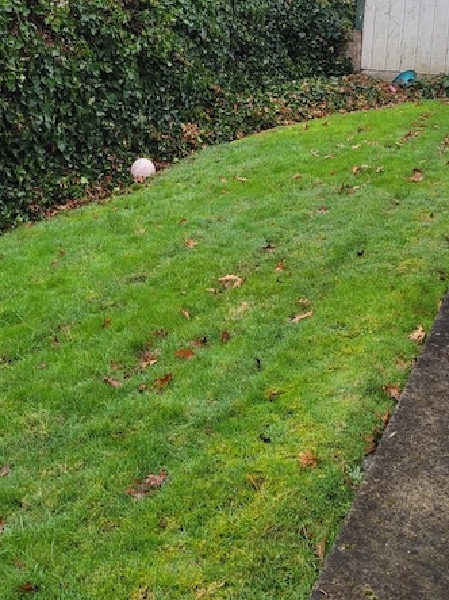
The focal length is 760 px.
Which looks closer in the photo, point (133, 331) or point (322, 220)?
point (133, 331)

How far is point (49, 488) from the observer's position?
111 inches

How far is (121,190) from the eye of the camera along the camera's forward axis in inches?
269

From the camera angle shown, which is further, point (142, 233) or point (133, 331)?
point (142, 233)

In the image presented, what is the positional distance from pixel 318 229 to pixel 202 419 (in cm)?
225

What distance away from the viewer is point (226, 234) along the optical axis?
5105mm

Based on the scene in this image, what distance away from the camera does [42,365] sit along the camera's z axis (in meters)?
3.69

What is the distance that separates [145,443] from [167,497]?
352mm

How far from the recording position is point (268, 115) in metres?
9.17

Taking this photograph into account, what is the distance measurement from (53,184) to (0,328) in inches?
105

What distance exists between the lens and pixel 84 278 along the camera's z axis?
4597mm

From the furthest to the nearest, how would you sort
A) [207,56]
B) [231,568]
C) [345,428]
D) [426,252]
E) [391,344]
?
[207,56], [426,252], [391,344], [345,428], [231,568]

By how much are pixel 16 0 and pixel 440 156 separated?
3.80m

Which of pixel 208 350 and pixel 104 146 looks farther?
pixel 104 146

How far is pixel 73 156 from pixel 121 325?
3225 mm

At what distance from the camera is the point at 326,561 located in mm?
2235

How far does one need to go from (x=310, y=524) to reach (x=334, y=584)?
35 centimetres

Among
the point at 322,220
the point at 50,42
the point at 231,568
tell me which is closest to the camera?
the point at 231,568

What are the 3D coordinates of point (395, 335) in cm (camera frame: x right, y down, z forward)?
(80, 16, 356)

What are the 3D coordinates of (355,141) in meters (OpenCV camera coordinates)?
(1.27, -1.54, 7.28)

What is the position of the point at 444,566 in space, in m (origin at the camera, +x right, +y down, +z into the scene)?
(0.61, 0.72, 2.17)

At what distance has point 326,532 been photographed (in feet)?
8.01

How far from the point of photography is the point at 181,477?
2776 mm
